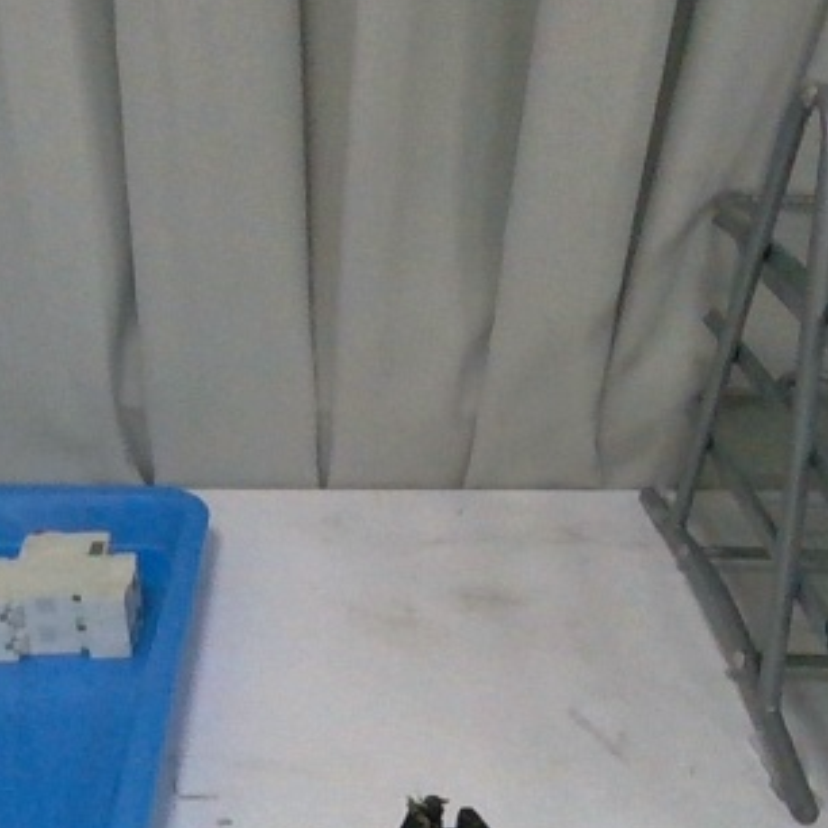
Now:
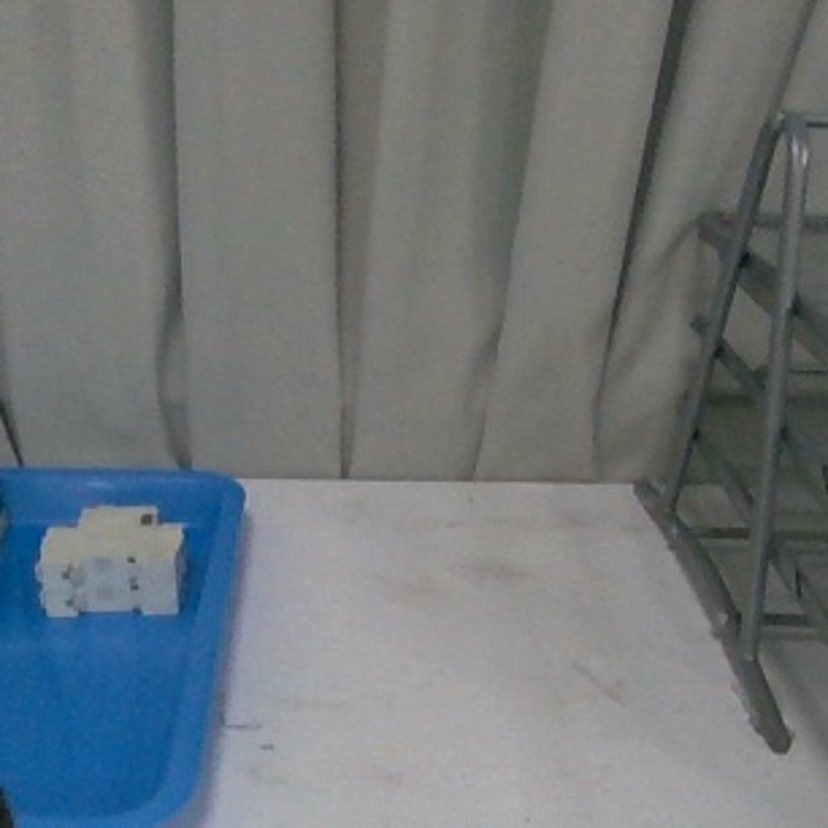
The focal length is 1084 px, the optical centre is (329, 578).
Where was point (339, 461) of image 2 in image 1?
[316, 470]
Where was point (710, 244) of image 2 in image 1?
[727, 232]
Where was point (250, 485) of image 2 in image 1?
[216, 500]
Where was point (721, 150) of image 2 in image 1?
[739, 124]
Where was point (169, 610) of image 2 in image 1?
[120, 652]
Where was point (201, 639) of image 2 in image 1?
[150, 696]
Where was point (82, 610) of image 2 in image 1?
[24, 653]
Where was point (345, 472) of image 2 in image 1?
[322, 481]
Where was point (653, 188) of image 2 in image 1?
[662, 167]
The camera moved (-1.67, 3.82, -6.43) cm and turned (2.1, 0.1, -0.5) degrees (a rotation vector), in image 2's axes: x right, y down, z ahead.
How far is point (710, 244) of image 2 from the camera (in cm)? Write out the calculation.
Match in image 1: (727, 232)
Lens distortion: small
Without the rotation = (727, 232) rotated by (-2.1, -0.1, 0.5) degrees = (723, 279)
Disparity in y = 279 - 244 = 35 px
Pixels from centre = 279 - 578 = -299 px
Depth = (focal length * move down - pixels from centre * move ahead) / disparity = (1084 * 3.82 - (-299) * (-6.43)) / 35 = (4140.88 - 1922.57) / 35 = 2218.31 / 35 = 63.4 cm
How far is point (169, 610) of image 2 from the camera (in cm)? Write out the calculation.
Match in image 1: (120, 652)
Lens distortion: small
Without the rotation = (120, 652) rotated by (-2.1, -0.1, 0.5) degrees = (117, 690)
Disparity in y = 690 - 610 = 80 px
Pixels from centre = 690 - 578 = 112 px
Depth = (focal length * move down - pixels from centre * move ahead) / disparity = (1084 * 3.82 - 112 * (-6.43)) / 80 = (4140.88 - (-720.16)) / 80 = 4861.04 / 80 = 60.8 cm
